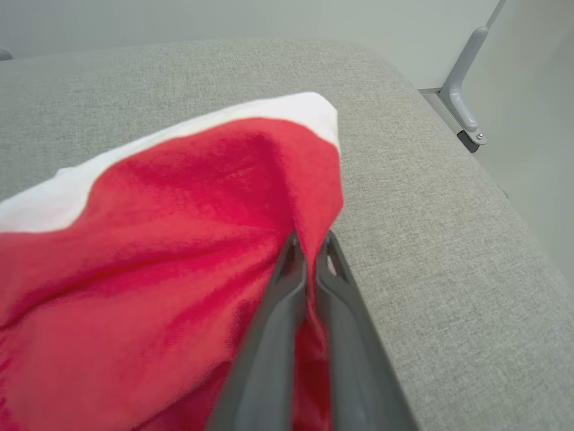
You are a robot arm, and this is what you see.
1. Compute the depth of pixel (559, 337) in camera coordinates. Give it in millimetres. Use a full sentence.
The z-distance from the camera to pixel (559, 337) is 161 millimetres.
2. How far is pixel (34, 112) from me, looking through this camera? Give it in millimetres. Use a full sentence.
Seen from the camera, pixel (34, 112) lies at a depth of 202 millimetres.
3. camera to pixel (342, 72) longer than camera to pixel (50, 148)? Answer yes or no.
yes
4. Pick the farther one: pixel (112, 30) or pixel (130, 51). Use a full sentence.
Given pixel (112, 30) and pixel (130, 51), the farther one from the lens is pixel (112, 30).
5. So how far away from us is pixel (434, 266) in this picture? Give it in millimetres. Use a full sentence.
The camera depth at pixel (434, 266) is 172 millimetres.
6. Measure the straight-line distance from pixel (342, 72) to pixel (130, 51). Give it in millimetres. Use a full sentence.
In the real scene, pixel (342, 72) and pixel (130, 51) are separated by 194 millimetres, point to point.
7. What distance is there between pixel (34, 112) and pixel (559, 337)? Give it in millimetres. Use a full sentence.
The real-world distance between pixel (34, 112) and pixel (559, 337) is approximately 367 millimetres.
